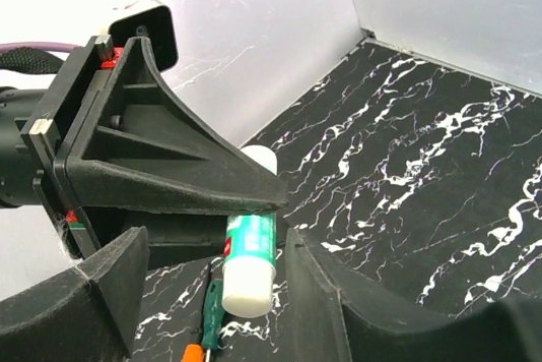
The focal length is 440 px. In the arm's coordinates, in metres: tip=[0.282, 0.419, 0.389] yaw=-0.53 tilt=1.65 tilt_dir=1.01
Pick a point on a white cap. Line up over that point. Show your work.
White cap: at (247, 273)
Going straight down, the gripper lands at: (228, 256)
Offset right in the image ~ 0.006 m
Offset up in the image ~ -0.007 m
Image right, in the arm's axes = (cos(yaw), sin(yaw)) = (cos(-0.53), sin(-0.53)) = (0.863, -0.506)
Image up, in the arm's axes = (-sin(yaw), cos(yaw)) = (0.506, 0.863)
Move = offset right * image right + offset up * image up = 0.006 * (0.863, -0.506) + (-0.007) * (0.506, 0.863) = (0.002, -0.009) m
Goal = tip + move = (0.282, 0.419) + (0.002, -0.009) = (0.284, 0.410) m
Distance to move = sqrt(0.002**2 + (-0.009)**2) = 0.009 m
Already lined up (within 0.02 m)? 0.009 < 0.02, so yes
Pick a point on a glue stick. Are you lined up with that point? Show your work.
Glue stick: at (250, 242)
Going straight down, the gripper lands at: (228, 256)
Offset right in the image ~ 0.008 m
Offset up in the image ~ 0.005 m
Image right, in the arm's axes = (cos(yaw), sin(yaw)) = (cos(-0.53), sin(-0.53)) = (0.863, -0.506)
Image up, in the arm's axes = (-sin(yaw), cos(yaw)) = (0.506, 0.863)
Move = offset right * image right + offset up * image up = 0.008 * (0.863, -0.506) + 0.005 * (0.506, 0.863) = (0.009, 0.000) m
Goal = tip + move = (0.282, 0.419) + (0.009, 0.000) = (0.291, 0.419) m
Distance to move = sqrt(0.009**2 + 0.000**2) = 0.009 m
Lined up (within 0.02 m)? 0.009 < 0.02, so yes
